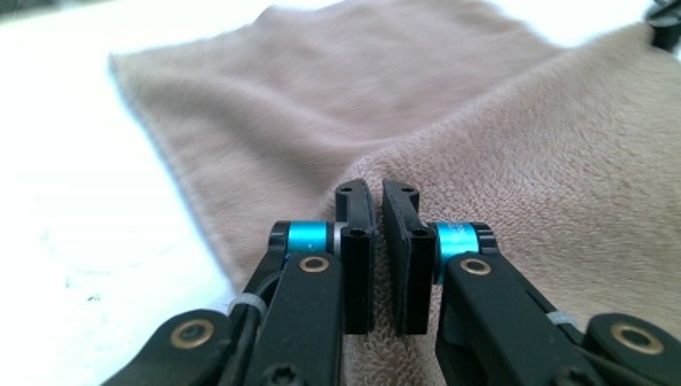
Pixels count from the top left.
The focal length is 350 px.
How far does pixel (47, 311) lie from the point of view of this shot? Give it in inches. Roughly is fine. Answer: 6 inches
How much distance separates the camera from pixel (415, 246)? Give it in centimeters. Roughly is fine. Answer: 8 centimeters
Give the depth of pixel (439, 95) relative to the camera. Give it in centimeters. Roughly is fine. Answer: 25 centimeters
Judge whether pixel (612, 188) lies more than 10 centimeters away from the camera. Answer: yes
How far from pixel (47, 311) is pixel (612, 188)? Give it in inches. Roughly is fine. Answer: 10 inches
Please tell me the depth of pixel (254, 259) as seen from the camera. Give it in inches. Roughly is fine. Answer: 7 inches
